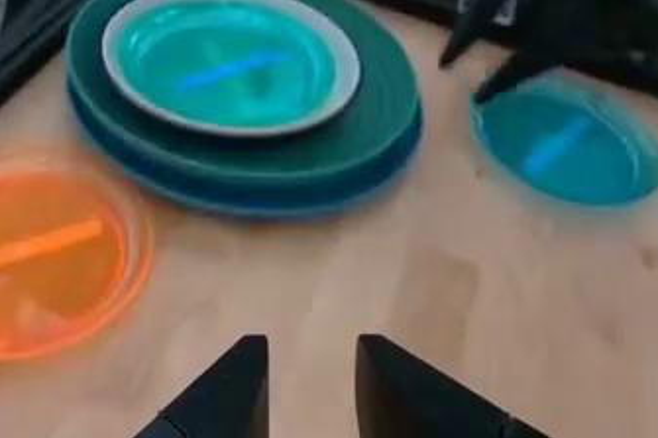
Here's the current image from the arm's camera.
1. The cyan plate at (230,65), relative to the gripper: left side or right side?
Left.
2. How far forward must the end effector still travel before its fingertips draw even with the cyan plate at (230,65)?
0.401m.
